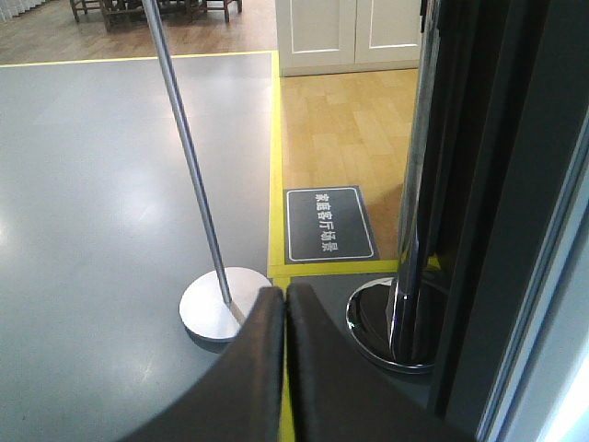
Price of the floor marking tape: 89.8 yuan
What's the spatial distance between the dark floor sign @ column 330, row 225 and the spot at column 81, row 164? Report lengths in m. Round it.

Approximately 1.2 meters.

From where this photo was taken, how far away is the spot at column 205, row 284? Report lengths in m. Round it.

Around 1.3 meters.

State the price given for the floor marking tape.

89.8 yuan

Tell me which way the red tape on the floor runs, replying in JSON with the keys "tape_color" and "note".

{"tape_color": "yellow", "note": "The tape on the floor is yellow, not red; one strip runs away from the camera and others run across."}

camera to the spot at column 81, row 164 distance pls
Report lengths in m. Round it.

Estimated at 2.1 meters.

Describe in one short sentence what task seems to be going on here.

No clear task is visible, but the robot may be moving through a marked-off indoor demo area.

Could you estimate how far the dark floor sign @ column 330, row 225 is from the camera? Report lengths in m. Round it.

Maybe 1.6 meters.

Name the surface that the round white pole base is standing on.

the smooth gray floor

